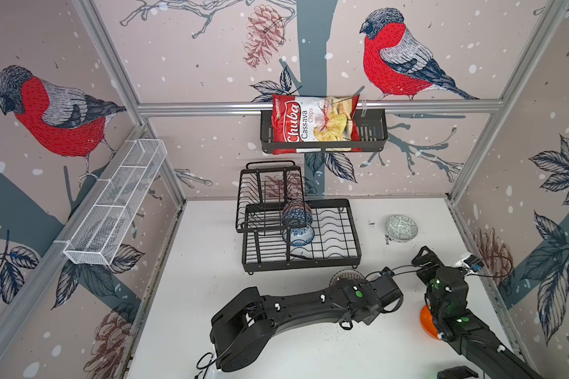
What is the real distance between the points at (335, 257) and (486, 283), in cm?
53.7
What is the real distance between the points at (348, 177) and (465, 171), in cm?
47.4
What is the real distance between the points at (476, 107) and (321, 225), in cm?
67.1
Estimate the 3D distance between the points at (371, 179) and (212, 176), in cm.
68.1
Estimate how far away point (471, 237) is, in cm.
116.8
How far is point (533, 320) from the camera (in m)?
0.855
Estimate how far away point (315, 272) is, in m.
0.984
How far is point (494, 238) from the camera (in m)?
1.025
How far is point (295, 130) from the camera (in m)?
0.912
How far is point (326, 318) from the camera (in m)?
0.563
